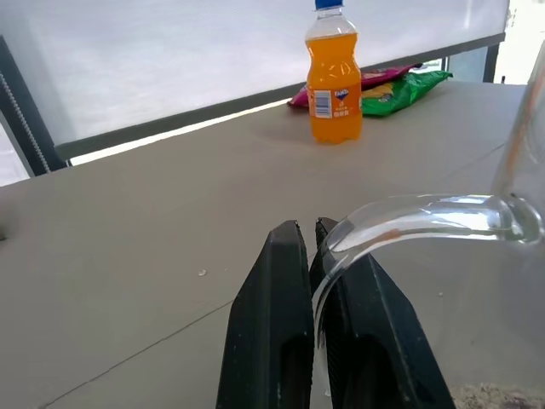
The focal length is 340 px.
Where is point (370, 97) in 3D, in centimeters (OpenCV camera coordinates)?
(14.0, -15.6, 48.0)

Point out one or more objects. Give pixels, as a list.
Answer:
- little oatmeal [495, 397]

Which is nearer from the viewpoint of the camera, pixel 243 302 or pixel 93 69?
pixel 243 302

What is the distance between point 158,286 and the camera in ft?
0.705

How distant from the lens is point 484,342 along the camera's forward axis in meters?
0.141

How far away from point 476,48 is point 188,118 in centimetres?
99.0

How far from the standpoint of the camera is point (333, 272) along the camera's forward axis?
70 millimetres

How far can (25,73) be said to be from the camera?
0.540 metres

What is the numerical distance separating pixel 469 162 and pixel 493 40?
1.124 m

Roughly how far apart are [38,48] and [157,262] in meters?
0.516

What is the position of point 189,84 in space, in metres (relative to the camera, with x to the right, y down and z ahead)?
(-0.164, -0.245, 0.673)

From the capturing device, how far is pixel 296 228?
0.086 m

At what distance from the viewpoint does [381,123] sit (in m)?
0.445

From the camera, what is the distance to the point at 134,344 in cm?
17.5

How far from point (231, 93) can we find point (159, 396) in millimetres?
664

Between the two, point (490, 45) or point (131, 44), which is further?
point (490, 45)

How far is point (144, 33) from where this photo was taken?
1.985 ft

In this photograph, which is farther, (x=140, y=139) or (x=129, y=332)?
(x=140, y=139)
